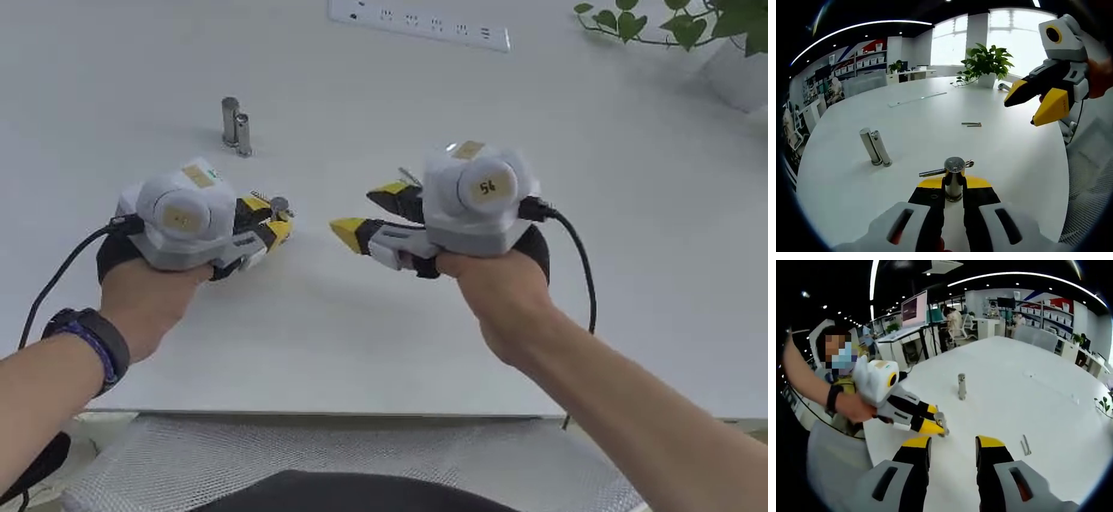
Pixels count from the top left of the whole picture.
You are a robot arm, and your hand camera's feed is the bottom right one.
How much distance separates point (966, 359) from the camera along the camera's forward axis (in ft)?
1.758

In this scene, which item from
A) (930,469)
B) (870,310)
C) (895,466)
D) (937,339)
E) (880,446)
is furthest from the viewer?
(870,310)

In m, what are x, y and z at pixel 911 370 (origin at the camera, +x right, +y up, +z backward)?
(-0.187, 0.082, -0.506)

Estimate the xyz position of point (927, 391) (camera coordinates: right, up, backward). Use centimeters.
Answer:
(-7.4, -1.1, -36.5)

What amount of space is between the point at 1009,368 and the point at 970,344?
15.76 inches

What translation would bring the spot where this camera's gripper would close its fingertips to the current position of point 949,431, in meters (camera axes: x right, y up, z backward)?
(-0.006, -0.036, -0.115)

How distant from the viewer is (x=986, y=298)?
12.181ft

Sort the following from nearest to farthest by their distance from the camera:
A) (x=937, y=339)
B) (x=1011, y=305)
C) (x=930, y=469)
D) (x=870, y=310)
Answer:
(x=930, y=469), (x=937, y=339), (x=1011, y=305), (x=870, y=310)

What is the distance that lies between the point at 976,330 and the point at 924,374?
140.21 inches

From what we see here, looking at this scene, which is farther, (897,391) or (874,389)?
(897,391)

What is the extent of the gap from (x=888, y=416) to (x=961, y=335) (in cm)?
239.9

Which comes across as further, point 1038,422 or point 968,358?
point 968,358

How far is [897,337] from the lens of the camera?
493 millimetres

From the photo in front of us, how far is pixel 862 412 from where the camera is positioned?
0.159 m

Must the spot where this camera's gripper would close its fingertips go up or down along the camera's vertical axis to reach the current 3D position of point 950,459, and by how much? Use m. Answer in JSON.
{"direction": "down", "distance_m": 0.079}

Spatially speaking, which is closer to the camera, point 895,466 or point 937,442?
point 895,466

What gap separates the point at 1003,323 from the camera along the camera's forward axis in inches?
121.88

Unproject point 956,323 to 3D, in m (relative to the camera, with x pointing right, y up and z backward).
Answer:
(0.123, 1.322, -2.011)

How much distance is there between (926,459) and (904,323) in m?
0.923

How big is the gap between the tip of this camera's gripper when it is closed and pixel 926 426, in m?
0.079

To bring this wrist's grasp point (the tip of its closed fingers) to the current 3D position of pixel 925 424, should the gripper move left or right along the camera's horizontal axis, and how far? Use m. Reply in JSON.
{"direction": "left", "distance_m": 0.049}

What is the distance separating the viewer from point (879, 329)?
149.83 inches

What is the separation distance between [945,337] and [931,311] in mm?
881

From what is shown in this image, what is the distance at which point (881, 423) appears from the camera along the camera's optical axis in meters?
0.270

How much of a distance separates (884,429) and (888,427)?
1.3 centimetres

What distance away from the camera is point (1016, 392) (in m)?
0.311

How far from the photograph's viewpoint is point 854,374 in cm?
11.7
